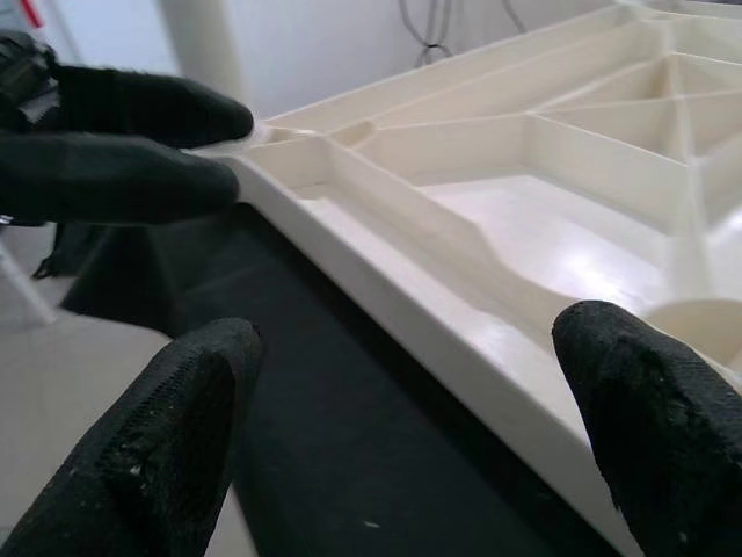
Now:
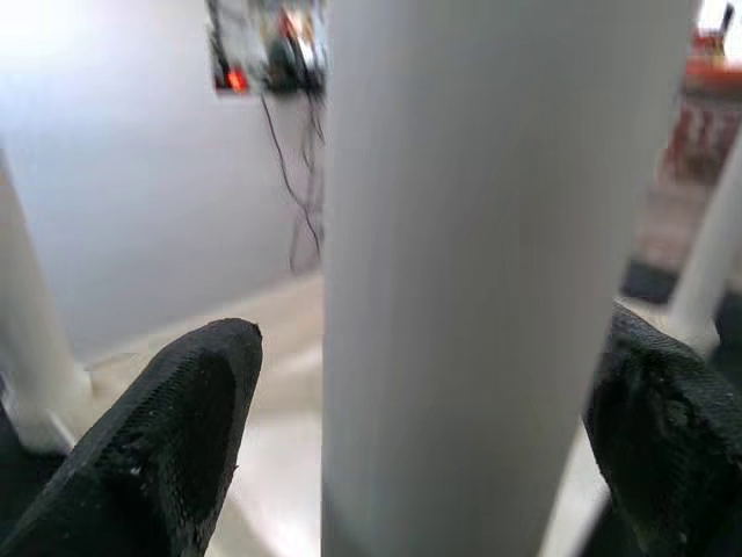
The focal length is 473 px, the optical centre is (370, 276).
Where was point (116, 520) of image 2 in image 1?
on the gripper
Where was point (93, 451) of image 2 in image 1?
on the gripper
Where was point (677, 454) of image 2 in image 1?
on the gripper
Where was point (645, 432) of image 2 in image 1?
on the gripper
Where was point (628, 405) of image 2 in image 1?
on the gripper
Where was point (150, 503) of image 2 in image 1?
on the gripper
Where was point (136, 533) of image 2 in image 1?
on the gripper
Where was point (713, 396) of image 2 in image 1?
on the gripper
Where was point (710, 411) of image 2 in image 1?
on the gripper
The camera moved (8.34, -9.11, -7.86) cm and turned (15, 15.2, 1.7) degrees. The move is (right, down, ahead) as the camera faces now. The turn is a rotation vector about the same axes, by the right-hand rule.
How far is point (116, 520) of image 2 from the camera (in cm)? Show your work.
Same point in image 1: it moves with the camera, so can't triangulate
Depth by eye ≈ 5.8 cm
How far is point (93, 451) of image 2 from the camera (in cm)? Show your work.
Same point in image 1: it moves with the camera, so can't triangulate
Depth by eye ≈ 6.0 cm
